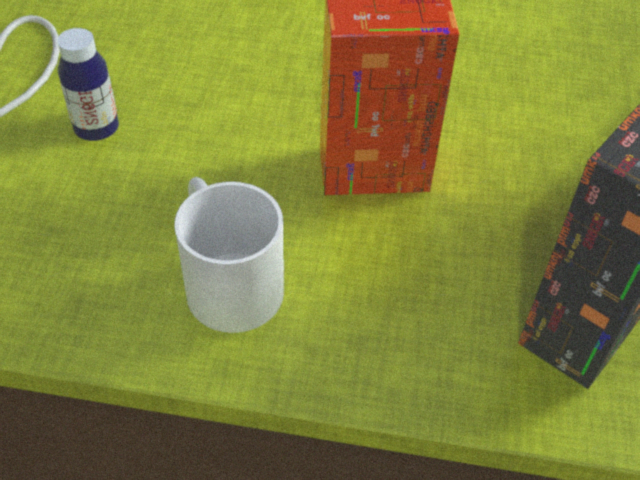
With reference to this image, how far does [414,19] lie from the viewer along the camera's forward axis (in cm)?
63.8

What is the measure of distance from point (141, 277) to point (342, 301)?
165mm

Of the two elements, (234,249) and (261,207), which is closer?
(261,207)

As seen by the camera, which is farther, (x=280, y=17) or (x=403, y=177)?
(x=280, y=17)

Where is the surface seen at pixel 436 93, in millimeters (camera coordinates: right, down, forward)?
(92, -116, 673)

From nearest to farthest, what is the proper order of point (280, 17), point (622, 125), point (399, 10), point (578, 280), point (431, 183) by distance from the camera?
1. point (622, 125)
2. point (578, 280)
3. point (399, 10)
4. point (431, 183)
5. point (280, 17)

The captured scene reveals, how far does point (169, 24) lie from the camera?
907 mm

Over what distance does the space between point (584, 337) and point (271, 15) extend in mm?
504

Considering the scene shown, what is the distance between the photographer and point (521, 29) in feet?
3.01

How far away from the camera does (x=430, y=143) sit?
0.71 m

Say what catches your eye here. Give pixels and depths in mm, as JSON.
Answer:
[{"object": "box", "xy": [384, 93], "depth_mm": 669}, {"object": "bottle", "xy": [86, 86], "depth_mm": 744}]

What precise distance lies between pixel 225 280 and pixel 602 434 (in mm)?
295

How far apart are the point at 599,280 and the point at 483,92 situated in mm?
338

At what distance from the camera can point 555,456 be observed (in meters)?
0.61

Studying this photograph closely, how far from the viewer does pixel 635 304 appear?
559mm

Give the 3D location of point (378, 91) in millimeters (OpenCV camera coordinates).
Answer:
(46, -116, 667)

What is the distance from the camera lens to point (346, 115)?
26.95 inches

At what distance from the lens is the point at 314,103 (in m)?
0.83
